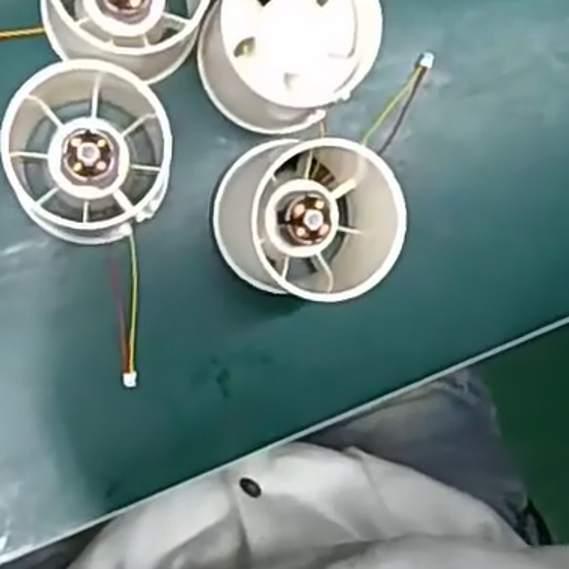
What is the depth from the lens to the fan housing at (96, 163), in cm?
32.4
